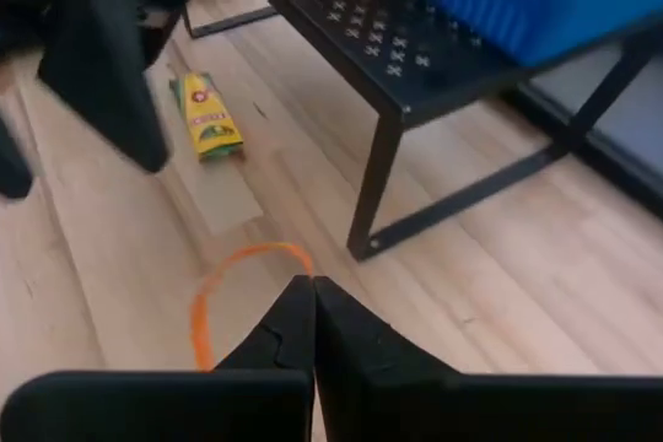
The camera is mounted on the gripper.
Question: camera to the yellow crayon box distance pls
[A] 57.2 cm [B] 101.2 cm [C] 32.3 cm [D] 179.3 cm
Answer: C

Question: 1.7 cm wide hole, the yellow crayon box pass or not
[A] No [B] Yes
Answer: A

